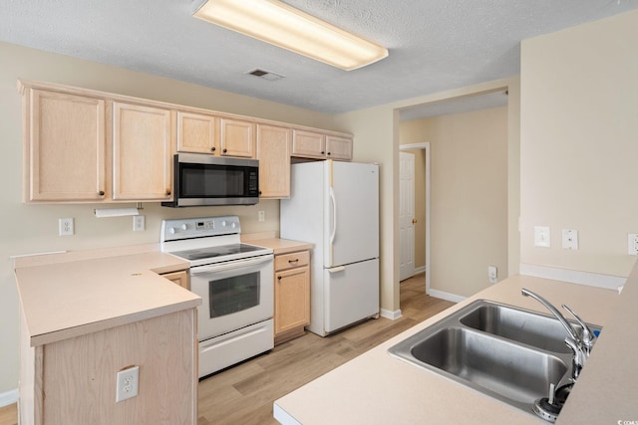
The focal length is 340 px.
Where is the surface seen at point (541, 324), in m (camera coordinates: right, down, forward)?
(0.94, 0.47, 1.44)

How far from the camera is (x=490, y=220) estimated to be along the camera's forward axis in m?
4.05

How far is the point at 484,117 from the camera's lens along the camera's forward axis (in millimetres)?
4078

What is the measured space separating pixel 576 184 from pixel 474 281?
99.7 inches

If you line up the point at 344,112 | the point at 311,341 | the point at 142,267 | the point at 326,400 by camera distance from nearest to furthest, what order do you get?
the point at 326,400 < the point at 142,267 < the point at 311,341 < the point at 344,112

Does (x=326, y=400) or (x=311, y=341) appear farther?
(x=311, y=341)

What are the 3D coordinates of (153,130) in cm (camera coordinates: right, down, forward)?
(-120, -59, 248)

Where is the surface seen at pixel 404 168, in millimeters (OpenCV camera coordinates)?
(1318, -678, 5309)

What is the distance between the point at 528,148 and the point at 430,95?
58.3 inches

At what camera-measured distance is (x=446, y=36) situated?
6.81ft

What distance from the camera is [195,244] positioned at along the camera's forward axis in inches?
116

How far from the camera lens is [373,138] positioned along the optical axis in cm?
381

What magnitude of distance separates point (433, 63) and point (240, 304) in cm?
235

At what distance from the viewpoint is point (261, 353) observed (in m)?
2.92

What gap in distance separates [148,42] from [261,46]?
0.71 metres

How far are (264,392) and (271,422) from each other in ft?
1.03

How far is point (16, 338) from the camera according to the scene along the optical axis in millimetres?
2285

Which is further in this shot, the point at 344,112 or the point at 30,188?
the point at 344,112

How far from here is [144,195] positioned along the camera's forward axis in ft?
8.04

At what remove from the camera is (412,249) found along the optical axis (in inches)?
217

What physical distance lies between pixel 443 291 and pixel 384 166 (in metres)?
1.94

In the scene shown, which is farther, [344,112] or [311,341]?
[344,112]

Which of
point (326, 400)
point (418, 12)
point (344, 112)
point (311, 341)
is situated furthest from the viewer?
point (344, 112)
